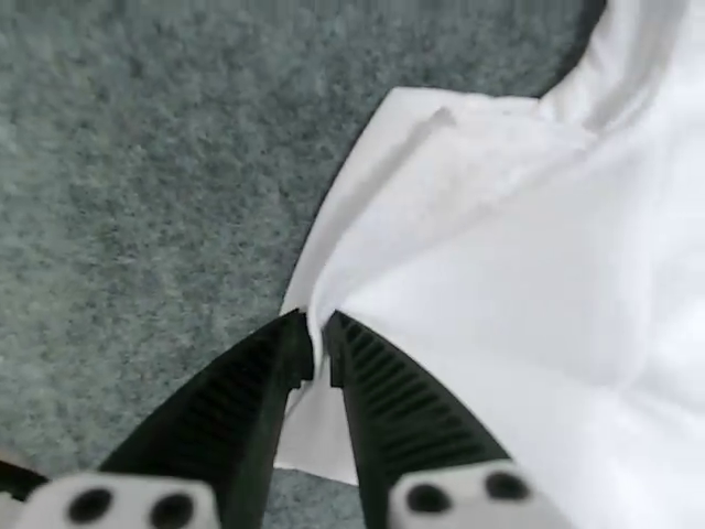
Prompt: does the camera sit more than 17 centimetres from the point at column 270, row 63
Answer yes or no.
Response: no

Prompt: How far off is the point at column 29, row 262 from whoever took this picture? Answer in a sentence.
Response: The point at column 29, row 262 lies at roughly 12.2 centimetres from the camera.

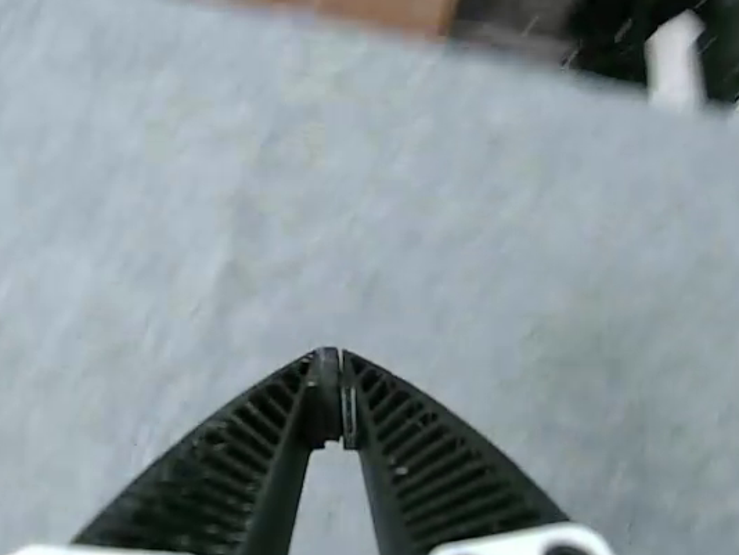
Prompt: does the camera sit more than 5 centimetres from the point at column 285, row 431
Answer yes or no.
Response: yes

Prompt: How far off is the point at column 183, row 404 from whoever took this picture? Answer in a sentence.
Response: The point at column 183, row 404 lies at roughly 35.0 centimetres from the camera.

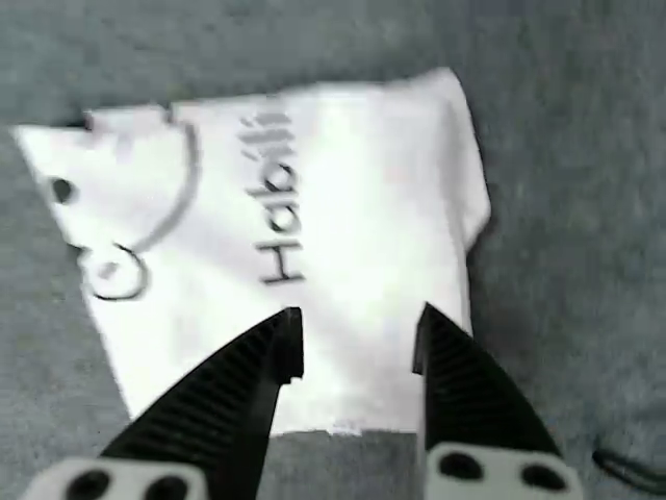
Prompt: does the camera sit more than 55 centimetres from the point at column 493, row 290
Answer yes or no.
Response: no

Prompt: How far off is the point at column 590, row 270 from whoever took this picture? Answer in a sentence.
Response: The point at column 590, row 270 lies at roughly 22.5 centimetres from the camera.

